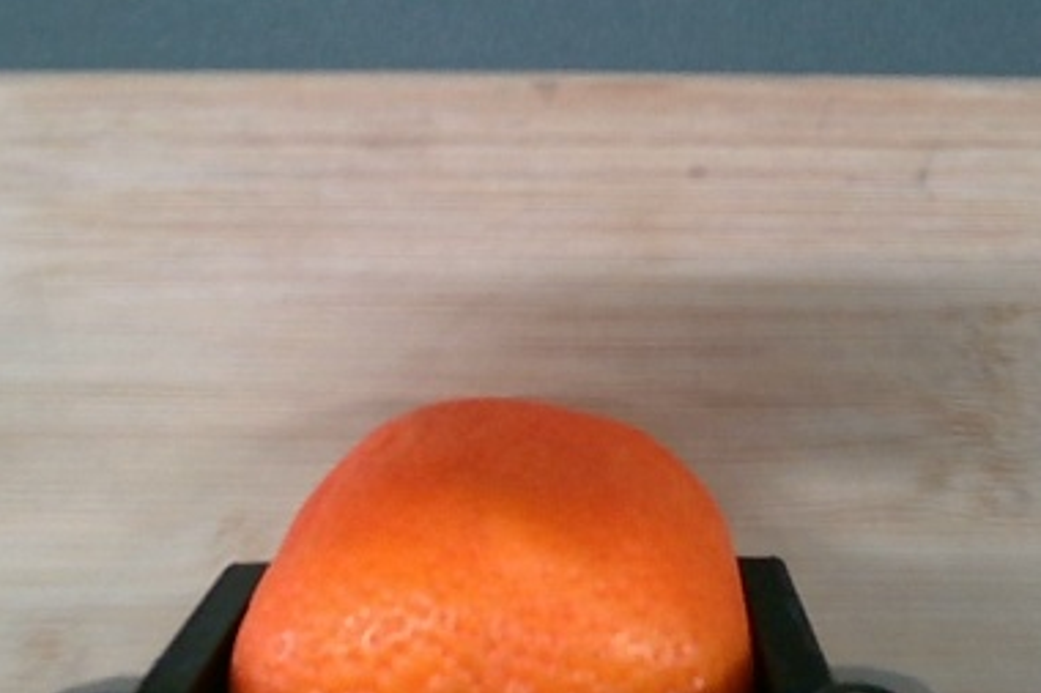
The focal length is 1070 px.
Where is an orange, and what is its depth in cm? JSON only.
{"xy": [491, 656], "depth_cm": 11.4}
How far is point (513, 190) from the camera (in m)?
0.168
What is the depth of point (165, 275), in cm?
17.1
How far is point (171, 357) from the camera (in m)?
0.173
